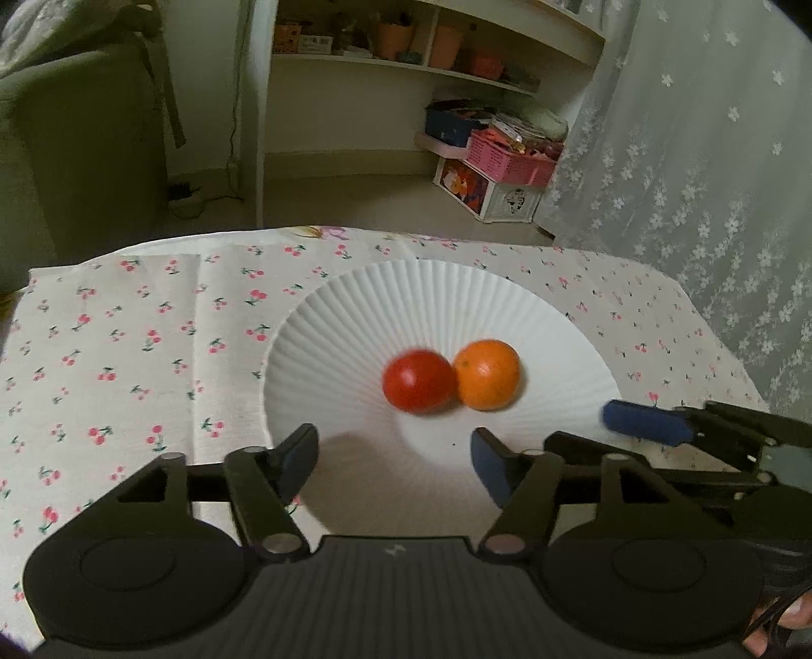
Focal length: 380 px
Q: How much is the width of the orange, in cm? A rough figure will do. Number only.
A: 4
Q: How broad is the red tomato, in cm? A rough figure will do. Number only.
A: 4
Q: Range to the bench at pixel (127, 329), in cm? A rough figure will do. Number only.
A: 22
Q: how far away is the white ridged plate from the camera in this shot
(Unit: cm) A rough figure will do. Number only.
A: 22
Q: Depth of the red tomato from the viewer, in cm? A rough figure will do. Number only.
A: 20
